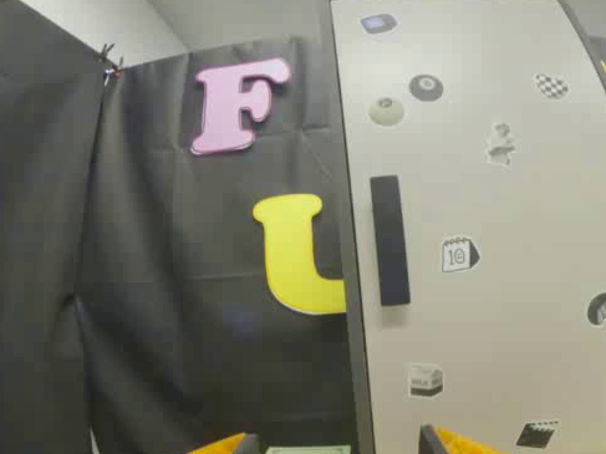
nearer to lens (the surface at (135, 305) / the shut cabinet door at pixel (498, 258)) = the shut cabinet door at pixel (498, 258)
closest between the surface at (544, 301) and the surface at (197, 121) = the surface at (544, 301)
less depth (the surface at (172, 223) vs the surface at (561, 427)) = the surface at (561, 427)
measured depth of the surface at (303, 133) = 41 inches
